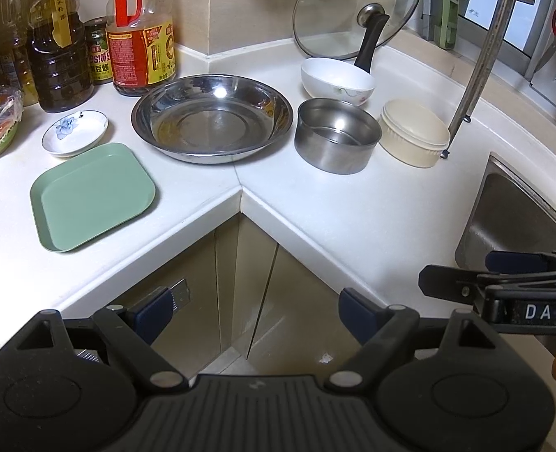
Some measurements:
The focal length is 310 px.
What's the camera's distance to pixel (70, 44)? 0.338 metres.
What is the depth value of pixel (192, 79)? 0.429 metres.
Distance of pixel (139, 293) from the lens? 0.327 metres.
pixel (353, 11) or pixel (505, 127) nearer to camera Pixel (505, 127).
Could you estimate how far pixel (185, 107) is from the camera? 0.419 metres.
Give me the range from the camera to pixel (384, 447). 0.041 metres.
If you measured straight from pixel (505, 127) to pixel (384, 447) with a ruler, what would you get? 0.780 metres.
